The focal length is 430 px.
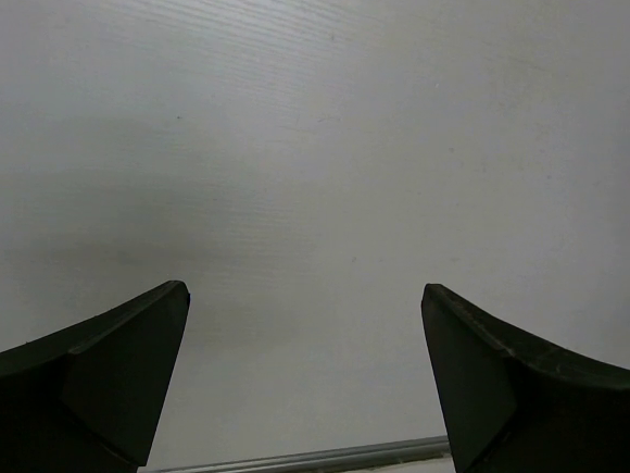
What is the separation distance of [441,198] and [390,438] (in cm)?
25.8

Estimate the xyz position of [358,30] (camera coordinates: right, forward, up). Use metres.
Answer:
(0.031, 0.296, 0.142)

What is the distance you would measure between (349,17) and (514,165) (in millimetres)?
196

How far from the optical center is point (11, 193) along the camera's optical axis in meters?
0.26

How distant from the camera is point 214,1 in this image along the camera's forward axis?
26.3 centimetres

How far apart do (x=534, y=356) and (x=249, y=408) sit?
1.085ft

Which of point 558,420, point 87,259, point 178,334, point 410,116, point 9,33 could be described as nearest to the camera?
point 558,420

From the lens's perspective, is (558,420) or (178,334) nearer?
(558,420)

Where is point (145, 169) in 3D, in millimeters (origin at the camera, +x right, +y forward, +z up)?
(-112, 281, 44)

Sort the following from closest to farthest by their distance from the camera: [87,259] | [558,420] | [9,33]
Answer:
[558,420], [9,33], [87,259]

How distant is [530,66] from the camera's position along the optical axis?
1.149 ft

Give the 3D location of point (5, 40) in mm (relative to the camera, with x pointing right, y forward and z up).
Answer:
(-171, 237, 108)

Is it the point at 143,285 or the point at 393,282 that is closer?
the point at 143,285

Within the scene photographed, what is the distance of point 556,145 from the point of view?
1.265ft

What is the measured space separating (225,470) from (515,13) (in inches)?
18.01

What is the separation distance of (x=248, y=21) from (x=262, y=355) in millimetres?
250

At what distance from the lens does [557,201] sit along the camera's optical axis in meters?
0.41

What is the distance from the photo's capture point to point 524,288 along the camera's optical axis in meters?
0.43

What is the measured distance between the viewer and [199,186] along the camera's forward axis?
29.5 cm

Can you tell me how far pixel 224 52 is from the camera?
0.27m

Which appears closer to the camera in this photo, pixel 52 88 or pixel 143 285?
pixel 52 88

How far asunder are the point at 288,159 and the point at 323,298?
0.395 ft

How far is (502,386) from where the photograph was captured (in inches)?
3.28
